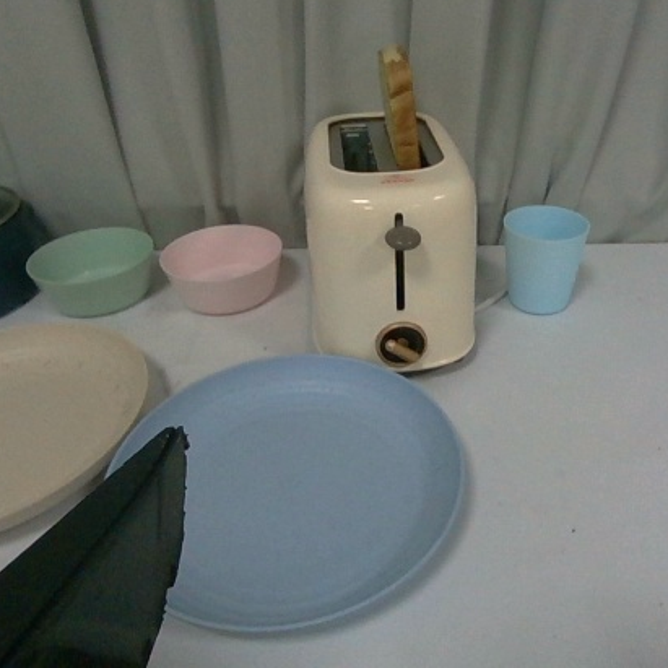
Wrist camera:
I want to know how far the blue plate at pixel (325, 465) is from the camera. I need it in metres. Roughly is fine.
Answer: Around 0.44 metres
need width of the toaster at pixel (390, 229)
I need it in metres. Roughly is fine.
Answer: Around 0.12 metres
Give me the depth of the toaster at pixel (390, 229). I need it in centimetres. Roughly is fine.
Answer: Around 44 centimetres
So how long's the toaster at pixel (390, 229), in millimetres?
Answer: Around 184 millimetres
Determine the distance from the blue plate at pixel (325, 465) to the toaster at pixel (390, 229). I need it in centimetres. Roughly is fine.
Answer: Around 17 centimetres
